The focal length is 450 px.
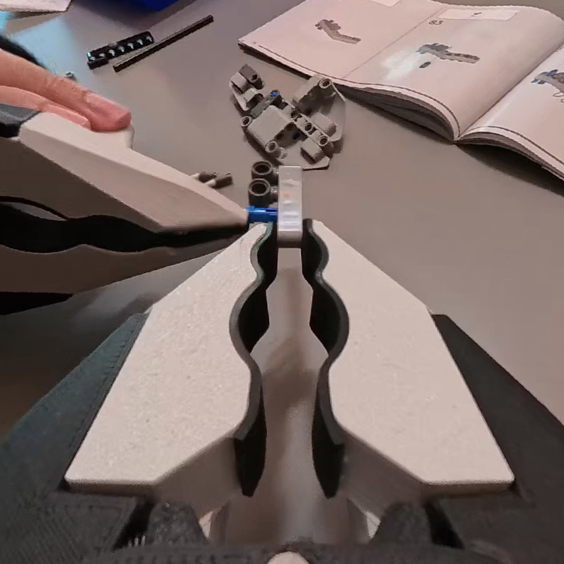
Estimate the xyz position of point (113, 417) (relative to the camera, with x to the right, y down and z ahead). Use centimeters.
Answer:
(-2.7, 2.1, 7.3)

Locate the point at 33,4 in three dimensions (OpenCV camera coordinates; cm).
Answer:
(-24.1, -27.0, 43.3)

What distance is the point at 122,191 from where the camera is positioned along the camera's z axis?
0.419 feet

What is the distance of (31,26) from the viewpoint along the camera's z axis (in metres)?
0.421

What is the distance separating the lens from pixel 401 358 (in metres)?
0.084

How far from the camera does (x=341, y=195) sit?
0.810 feet

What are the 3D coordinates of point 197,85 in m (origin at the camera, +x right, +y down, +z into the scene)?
(-0.062, -0.144, 0.328)

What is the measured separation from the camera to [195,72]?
33.8 cm

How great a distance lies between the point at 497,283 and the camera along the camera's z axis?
0.203 metres

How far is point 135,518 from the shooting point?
0.062 meters

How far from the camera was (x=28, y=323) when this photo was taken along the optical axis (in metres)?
0.229

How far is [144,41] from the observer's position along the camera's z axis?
0.368 meters
